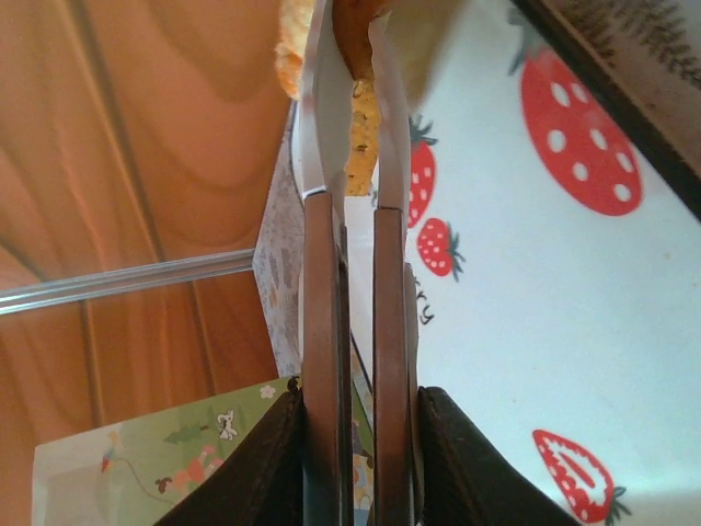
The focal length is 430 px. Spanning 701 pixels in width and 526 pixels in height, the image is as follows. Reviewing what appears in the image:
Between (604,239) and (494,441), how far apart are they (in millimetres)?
123

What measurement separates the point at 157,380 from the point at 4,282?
31.7cm

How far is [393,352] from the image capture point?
0.088 meters

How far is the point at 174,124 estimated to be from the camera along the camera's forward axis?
19.74 inches

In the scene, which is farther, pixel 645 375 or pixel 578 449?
pixel 578 449

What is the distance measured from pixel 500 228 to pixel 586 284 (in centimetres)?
4.6

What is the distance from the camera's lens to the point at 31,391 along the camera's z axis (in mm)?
758

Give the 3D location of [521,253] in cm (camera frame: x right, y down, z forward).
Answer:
(7.0, -0.6, 17.5)

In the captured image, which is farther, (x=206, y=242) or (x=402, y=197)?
(x=206, y=242)

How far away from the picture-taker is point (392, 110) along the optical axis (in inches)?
4.34

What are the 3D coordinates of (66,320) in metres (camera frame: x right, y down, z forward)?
(-0.552, 0.103, 0.815)

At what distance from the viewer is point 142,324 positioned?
85.4cm

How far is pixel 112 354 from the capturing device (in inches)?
32.24

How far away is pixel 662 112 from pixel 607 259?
4.6 centimetres

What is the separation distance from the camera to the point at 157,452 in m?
0.347

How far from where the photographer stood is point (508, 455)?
0.673 ft

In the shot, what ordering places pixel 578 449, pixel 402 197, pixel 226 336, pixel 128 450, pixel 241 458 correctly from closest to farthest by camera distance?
pixel 241 458 → pixel 402 197 → pixel 578 449 → pixel 128 450 → pixel 226 336

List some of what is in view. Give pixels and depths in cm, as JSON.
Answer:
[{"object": "thin toast slice", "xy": [353, 37], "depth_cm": 12.1}]
